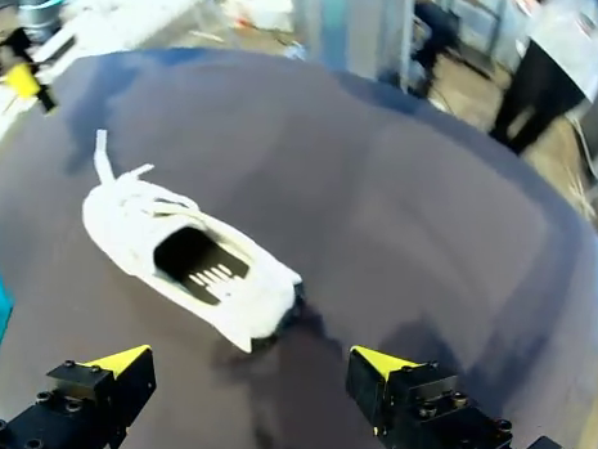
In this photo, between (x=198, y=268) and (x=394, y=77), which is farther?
(x=394, y=77)

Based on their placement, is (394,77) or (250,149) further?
(394,77)

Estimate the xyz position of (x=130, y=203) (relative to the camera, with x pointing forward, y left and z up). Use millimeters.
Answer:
(234, 166, 24)

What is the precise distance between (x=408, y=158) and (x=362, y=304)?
7.81 inches

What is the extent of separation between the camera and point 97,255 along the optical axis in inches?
11.49

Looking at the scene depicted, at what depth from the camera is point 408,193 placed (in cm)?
31.4

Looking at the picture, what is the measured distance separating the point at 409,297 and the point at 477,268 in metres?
0.104

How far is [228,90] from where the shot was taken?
400 mm

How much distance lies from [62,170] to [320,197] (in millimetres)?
475

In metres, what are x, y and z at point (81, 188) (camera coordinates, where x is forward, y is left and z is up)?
(0.341, 0.352, 0.069)

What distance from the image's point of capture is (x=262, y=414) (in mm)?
219

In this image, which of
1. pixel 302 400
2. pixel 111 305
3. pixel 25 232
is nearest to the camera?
pixel 302 400

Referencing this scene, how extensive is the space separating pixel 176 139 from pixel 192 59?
23.8 cm

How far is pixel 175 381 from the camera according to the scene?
23.1cm

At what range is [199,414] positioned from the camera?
0.710ft

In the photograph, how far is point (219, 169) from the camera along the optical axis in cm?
33.5

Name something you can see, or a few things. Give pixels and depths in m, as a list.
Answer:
- insole (205,272): 0.244 m

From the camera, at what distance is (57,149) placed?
393 millimetres
